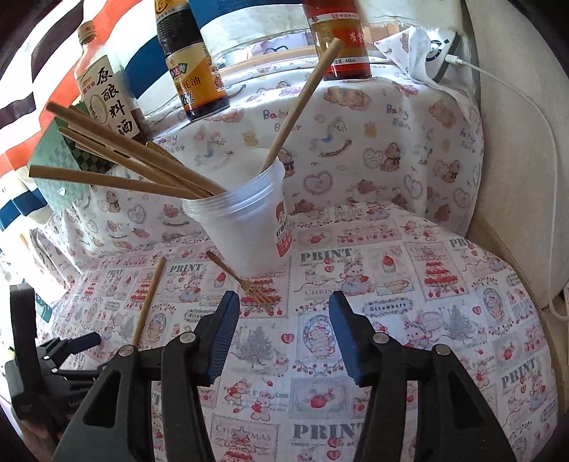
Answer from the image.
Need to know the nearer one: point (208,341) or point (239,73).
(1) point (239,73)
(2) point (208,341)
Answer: (2) point (208,341)
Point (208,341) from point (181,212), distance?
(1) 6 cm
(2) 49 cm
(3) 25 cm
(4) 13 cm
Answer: (3) 25 cm
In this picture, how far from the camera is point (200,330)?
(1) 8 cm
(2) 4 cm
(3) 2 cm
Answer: (1) 8 cm
